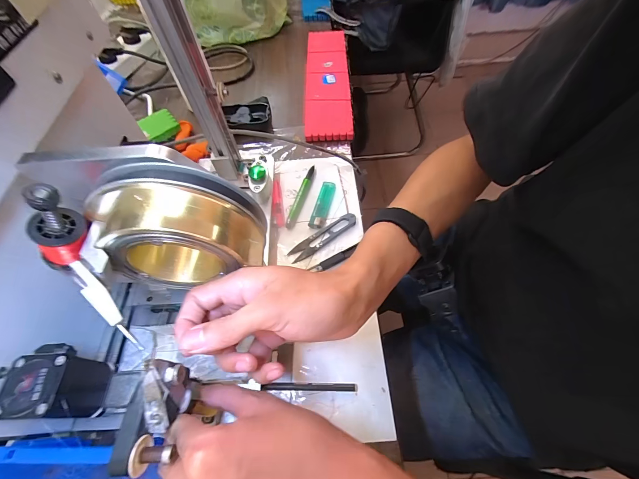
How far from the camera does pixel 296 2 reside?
742mm

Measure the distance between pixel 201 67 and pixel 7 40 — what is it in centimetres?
15.0

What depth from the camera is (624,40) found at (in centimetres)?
19.2

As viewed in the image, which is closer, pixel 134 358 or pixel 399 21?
pixel 134 358

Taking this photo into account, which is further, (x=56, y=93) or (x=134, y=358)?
(x=134, y=358)

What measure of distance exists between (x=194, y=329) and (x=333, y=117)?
16.82 inches

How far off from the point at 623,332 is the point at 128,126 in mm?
550

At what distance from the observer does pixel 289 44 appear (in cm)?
65.5

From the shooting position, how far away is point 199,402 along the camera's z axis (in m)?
0.217

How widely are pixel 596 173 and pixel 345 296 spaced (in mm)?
221

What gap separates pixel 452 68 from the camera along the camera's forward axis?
3.418ft

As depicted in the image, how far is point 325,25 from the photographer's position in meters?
0.684

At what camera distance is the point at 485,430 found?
37.0 cm

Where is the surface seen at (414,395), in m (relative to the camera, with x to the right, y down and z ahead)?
(0.135, 0.220, 0.406)

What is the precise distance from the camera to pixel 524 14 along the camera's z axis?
1336 mm

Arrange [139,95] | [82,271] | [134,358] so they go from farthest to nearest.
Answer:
1. [139,95]
2. [134,358]
3. [82,271]

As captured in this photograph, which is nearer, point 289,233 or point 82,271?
point 82,271

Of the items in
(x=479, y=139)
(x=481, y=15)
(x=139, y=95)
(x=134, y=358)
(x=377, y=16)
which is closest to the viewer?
(x=134, y=358)

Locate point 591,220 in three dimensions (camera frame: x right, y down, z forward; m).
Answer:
(0.229, -0.016, 0.242)

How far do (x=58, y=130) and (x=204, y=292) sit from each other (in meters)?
0.239

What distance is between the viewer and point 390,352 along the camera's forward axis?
454mm

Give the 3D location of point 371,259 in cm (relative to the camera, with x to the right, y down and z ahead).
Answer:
(4.0, 1.5, 21.8)

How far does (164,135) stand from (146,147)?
1.169 feet
